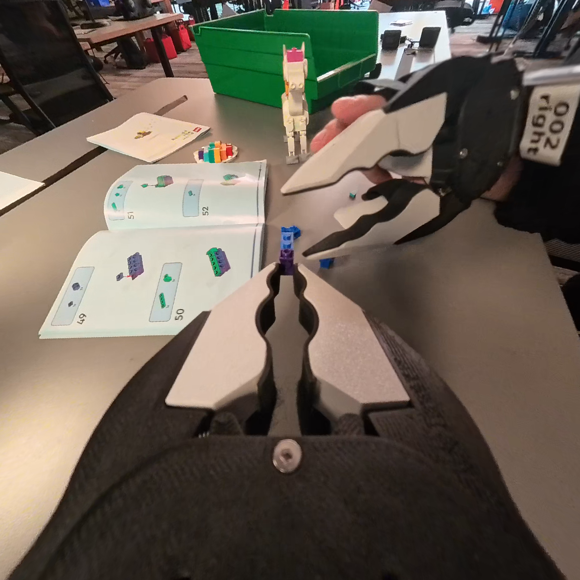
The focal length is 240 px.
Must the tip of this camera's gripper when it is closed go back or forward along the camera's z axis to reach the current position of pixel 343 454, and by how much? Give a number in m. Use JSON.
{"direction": "back", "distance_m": 0.102}

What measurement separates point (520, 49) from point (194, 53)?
16.786 ft

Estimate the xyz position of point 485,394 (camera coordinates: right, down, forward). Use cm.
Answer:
(12.2, 6.5, 15.2)

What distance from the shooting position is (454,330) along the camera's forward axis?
0.178 metres

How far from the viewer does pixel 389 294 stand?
0.199 m

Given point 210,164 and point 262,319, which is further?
point 210,164

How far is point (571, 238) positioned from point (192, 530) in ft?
1.106

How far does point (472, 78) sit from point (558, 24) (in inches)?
207.01

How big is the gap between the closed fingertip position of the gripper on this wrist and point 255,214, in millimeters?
130

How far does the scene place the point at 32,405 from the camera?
0.162 m

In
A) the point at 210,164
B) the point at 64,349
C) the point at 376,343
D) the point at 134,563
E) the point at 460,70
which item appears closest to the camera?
the point at 134,563

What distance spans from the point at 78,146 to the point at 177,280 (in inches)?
15.78

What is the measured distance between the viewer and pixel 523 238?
22.9 cm

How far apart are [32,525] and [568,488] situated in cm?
27.5

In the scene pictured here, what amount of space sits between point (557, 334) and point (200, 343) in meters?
0.237

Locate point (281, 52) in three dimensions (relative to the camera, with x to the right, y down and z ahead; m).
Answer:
(-0.014, -0.374, 0.383)

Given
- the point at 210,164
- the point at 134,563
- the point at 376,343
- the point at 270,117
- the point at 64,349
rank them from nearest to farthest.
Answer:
the point at 134,563 → the point at 376,343 → the point at 64,349 → the point at 210,164 → the point at 270,117

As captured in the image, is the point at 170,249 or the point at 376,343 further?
the point at 170,249

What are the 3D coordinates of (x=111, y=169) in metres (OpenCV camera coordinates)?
(-0.258, -0.174, 0.352)

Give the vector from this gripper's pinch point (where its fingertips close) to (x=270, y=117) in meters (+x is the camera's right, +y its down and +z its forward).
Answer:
(-0.036, -0.295, 0.286)

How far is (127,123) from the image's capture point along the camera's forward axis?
0.447 metres

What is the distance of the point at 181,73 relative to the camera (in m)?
3.645

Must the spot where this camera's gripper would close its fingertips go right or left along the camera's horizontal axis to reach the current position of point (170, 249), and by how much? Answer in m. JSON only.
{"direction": "left", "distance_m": 0.112}

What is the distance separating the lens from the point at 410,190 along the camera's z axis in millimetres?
162

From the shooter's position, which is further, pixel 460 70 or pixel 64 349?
pixel 64 349

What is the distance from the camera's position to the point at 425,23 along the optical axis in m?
1.562

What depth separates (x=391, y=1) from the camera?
267.6cm
